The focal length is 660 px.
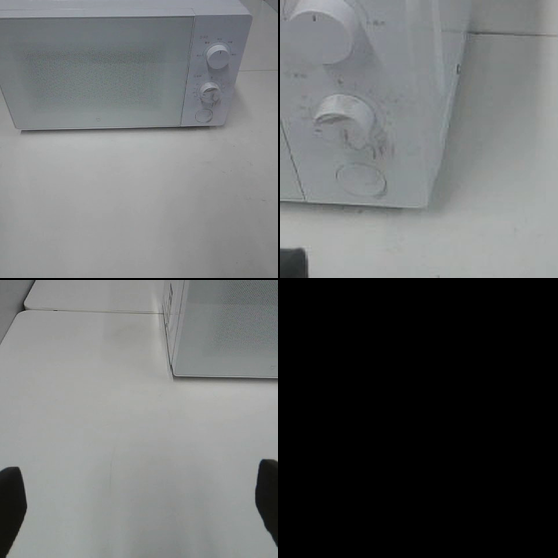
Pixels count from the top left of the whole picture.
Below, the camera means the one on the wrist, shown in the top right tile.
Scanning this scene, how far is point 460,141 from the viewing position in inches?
22.07

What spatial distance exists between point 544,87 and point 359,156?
21.7 centimetres

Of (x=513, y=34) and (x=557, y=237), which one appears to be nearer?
(x=557, y=237)

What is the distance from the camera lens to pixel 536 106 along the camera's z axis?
584 mm

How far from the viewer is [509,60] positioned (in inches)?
24.95

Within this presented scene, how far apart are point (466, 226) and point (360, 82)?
0.483 feet

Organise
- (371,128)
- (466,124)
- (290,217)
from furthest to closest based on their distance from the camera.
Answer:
(466,124)
(290,217)
(371,128)

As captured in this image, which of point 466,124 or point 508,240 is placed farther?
point 466,124

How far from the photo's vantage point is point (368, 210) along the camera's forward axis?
517 mm

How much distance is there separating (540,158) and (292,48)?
23.0cm

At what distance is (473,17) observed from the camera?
68.9 centimetres

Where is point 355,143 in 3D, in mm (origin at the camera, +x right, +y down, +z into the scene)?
(-40, 2, 429)

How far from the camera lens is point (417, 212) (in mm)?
511

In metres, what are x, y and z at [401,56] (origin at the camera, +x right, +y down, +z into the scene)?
(-0.010, -0.049, 0.395)

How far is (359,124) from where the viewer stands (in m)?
0.42

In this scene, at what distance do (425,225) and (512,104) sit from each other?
0.15 meters

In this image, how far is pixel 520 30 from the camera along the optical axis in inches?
26.29
